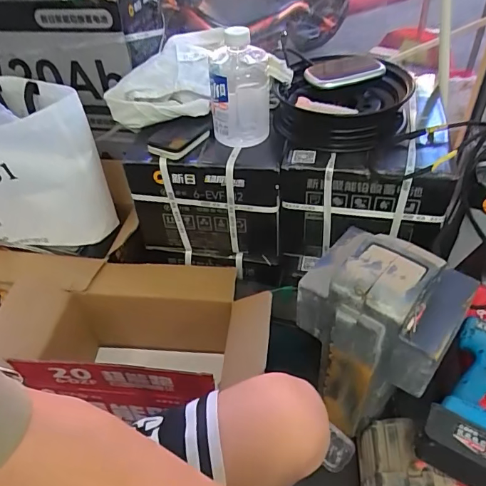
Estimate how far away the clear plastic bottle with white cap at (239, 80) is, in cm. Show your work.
Endpoints: (239, 26), (239, 148)
Physical span ≈ 20.2 cm
Span in the image = 148 − 26 = 122 px
Focal length ≈ 440 px
Depth = focal length × physical span / span in the image = 440 × 20.2 / 122 = 72.9 cm
